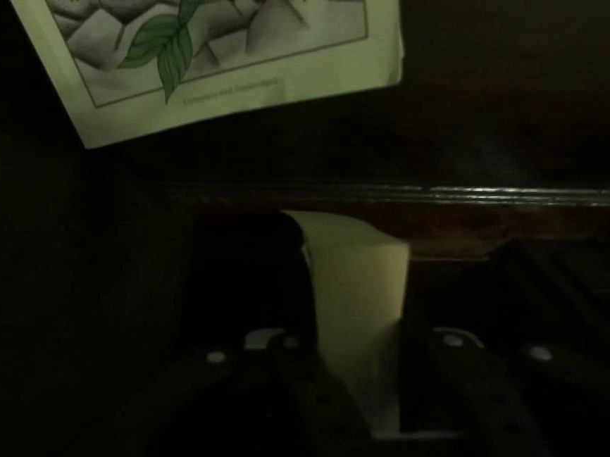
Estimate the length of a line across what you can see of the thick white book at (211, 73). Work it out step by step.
Actual size ≈ 12.6 cm
Edges: (48, 73), (401, 73)
Apparent size = 401 - 48 = 353 px
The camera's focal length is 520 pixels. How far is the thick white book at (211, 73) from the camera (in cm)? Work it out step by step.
Distance = focal length * actual size / apparent size = 520 * 12.6 / 353 = 18.6 cm
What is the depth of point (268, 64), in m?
0.172
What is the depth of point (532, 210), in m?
0.238
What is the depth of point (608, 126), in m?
0.221
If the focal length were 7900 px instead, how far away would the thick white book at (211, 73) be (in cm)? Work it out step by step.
Distance = focal length * actual size / apparent size = 7900 * 12.6 / 353 = 282.0 cm
